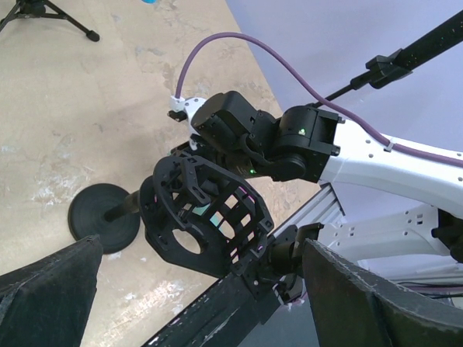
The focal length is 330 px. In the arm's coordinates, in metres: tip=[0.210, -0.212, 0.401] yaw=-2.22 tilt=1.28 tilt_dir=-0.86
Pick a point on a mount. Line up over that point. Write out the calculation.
Mount: at (204, 213)
Spot straight below the gripper: (44, 292)
Offset right in the image ≈ 0.051 m
Offset up in the image ≈ 0.042 m
Image right, in the arm's axes = (cos(yaw), sin(yaw)) = (cos(-2.22), sin(-2.22)) = (-0.605, -0.797)
Image up, in the arm's axes = (-sin(yaw), cos(yaw)) = (0.797, -0.605)
Move = offset right * image right + offset up * image up = 0.051 * (-0.605, -0.797) + 0.042 * (0.797, -0.605) = (0.003, -0.066) m
Goal = tip + move = (0.210, -0.212) + (0.003, -0.066) = (0.213, -0.278) m
Length of the move = sqrt(0.003^2 + (-0.066)^2) = 0.066 m
Lined up before the move (within 0.02 m)? 0.066 >= 0.02, so no
